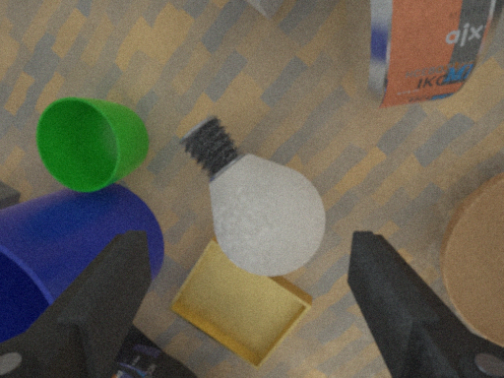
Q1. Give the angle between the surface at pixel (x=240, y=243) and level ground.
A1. 19°.

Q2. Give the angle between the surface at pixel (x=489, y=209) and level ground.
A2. 23°.

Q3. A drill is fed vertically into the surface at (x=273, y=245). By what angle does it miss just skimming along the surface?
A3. 77°.

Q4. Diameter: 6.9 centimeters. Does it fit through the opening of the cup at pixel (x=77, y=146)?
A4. No.

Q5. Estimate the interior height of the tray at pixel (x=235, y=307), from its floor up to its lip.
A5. 0.9 centimeters.

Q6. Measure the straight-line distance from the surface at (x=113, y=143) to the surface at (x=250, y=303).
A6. 13.6 centimeters.

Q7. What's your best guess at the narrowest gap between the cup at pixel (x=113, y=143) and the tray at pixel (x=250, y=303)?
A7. 6.4 centimeters.

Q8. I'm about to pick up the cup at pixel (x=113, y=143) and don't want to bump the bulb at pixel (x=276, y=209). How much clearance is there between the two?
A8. 3.1 centimeters.

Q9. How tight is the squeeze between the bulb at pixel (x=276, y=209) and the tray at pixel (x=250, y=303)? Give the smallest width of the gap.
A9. 1.4 centimeters.

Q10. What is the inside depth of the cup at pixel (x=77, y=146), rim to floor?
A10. 2.9 centimeters.

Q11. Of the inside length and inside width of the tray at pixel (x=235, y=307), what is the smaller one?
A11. 5.9 centimeters.

